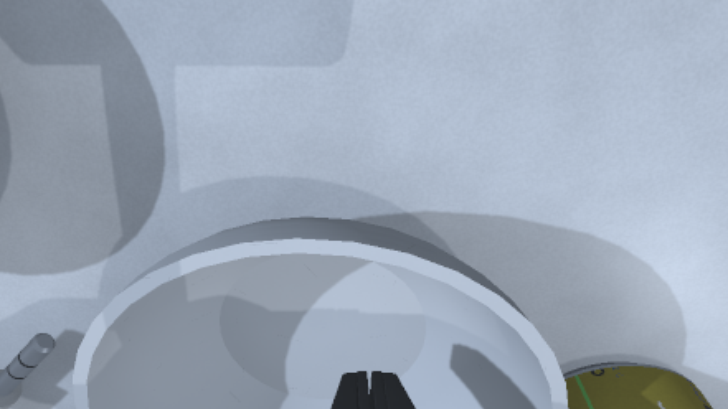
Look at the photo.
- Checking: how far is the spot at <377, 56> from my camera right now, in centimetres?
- 10.1 centimetres
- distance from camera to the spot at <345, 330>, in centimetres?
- 13.5 centimetres
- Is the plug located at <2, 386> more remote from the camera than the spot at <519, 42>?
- Yes
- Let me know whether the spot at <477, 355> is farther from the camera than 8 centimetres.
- Yes
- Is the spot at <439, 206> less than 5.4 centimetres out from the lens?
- No
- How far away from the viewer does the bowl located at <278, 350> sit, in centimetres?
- 13.9 centimetres
